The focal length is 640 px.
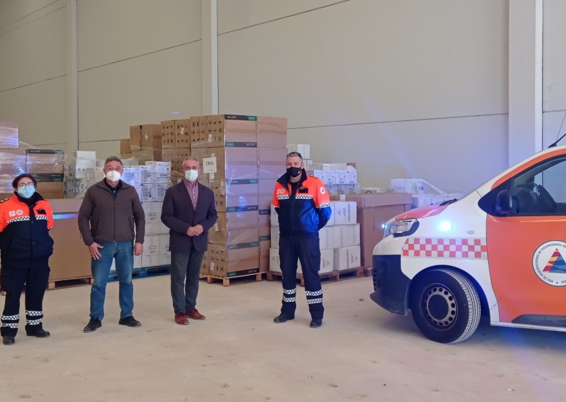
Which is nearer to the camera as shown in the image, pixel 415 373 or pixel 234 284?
pixel 415 373

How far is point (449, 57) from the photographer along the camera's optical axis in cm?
1007

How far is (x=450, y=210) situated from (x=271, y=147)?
13.6 feet

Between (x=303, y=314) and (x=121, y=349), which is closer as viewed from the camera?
(x=121, y=349)

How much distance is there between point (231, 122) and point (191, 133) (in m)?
0.80

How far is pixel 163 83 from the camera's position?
15854 millimetres

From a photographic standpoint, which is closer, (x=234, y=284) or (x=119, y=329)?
(x=119, y=329)

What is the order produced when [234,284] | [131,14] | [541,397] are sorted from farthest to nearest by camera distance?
1. [131,14]
2. [234,284]
3. [541,397]

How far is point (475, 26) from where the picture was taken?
9.69m

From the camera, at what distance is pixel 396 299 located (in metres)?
6.04

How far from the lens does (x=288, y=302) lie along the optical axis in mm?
6793

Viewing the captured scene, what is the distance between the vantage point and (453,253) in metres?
5.71

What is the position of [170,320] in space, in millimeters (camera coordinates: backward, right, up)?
(-6847, -1217, -1301)

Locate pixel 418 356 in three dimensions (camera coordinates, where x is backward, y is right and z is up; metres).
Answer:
(-5.46, 1.16, -1.34)

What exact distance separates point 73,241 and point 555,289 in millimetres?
6159

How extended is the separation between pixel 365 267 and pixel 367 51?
3942mm

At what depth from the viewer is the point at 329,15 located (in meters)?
11.8

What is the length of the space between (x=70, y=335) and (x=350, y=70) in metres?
7.25

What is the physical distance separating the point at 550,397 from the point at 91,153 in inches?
322

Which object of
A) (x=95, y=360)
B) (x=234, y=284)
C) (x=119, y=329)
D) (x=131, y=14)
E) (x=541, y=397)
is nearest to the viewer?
(x=541, y=397)

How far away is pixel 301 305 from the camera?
7.69 metres

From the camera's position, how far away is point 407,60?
1064 cm

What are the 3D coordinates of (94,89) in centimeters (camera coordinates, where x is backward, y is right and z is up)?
(-1845, -546, 324)
